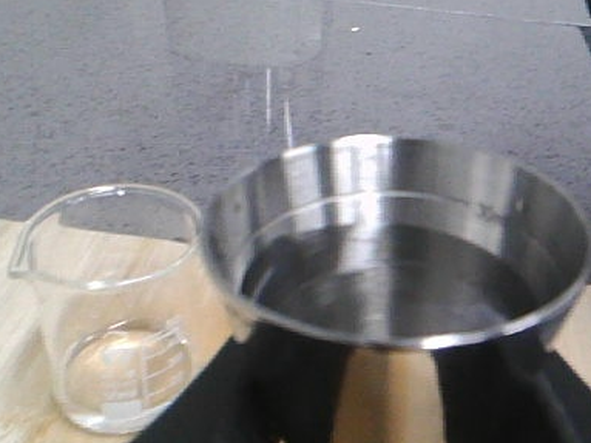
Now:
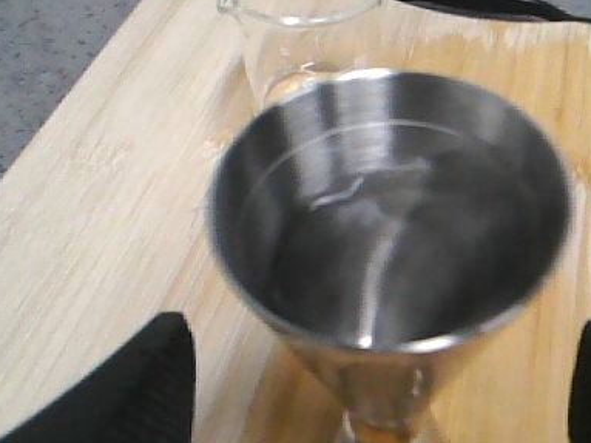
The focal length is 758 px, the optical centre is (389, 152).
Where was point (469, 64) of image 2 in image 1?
hidden
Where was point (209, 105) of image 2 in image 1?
[1, 378]
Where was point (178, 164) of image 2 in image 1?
out of view
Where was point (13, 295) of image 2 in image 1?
out of view
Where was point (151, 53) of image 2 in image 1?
out of view
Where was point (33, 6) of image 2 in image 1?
out of view
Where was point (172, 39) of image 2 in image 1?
out of view
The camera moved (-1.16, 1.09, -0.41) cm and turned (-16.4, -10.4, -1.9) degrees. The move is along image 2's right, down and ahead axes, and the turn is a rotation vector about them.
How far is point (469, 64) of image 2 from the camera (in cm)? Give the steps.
Match in image 1: hidden, so can't triangulate
Estimated depth ≈ 29.9 cm
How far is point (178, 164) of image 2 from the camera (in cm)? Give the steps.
Match in image 1: out of view, so can't triangulate
Estimated depth ≈ 25.8 cm
